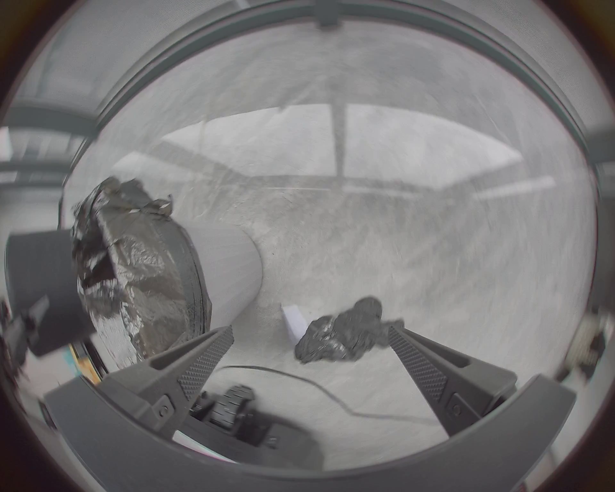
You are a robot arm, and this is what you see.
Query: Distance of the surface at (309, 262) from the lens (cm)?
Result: 29.5cm.
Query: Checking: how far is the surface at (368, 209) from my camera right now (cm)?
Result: 26.5cm.
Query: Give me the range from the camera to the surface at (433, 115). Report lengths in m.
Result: 0.216m.
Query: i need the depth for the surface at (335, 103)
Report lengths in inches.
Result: 9.8in.
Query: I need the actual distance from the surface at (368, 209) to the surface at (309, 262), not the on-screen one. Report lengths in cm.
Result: 13.8cm.
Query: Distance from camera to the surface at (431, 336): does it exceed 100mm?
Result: Yes.
